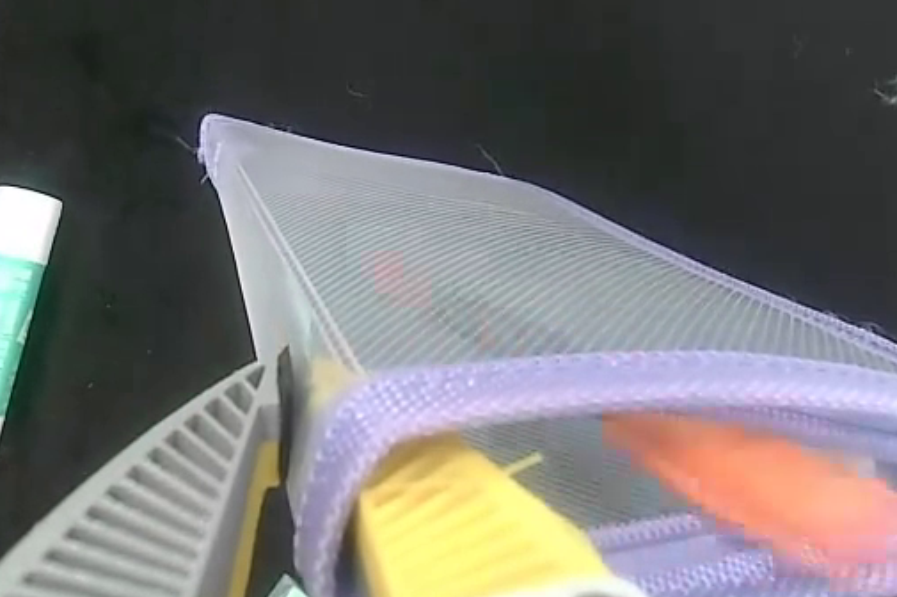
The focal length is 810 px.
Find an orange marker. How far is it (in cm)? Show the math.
Location: (759, 477)
Edge pixels: (743, 530), (793, 442)
Size in pixels = √((793 − 743)² + (530 − 442)²) = 101 px
Actual size ≈ 1.6 cm
Distance = focal length × actual size / size in pixels = 810 × 1.6 / 101 = 12.8 cm
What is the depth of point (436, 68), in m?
0.303
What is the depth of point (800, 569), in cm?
12.8
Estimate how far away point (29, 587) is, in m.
0.080
